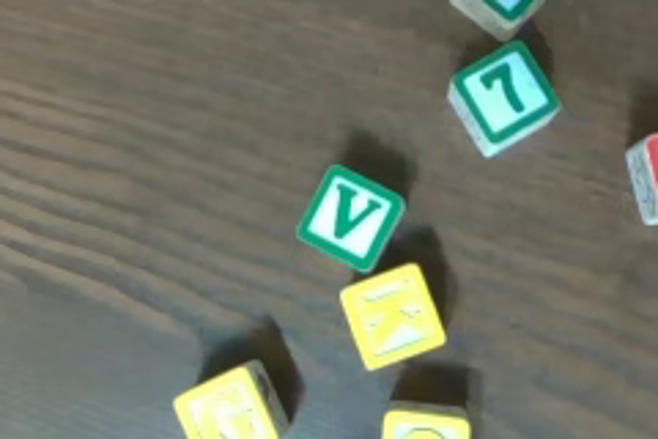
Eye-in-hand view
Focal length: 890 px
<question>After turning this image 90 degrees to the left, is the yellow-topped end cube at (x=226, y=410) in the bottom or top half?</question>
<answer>Bottom</answer>
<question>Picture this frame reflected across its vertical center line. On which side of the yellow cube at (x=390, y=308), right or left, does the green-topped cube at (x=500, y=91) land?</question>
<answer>Left</answer>
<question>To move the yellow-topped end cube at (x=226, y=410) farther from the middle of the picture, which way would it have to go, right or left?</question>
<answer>Left</answer>
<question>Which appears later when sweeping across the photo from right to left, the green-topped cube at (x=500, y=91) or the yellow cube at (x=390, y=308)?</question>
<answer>The yellow cube</answer>
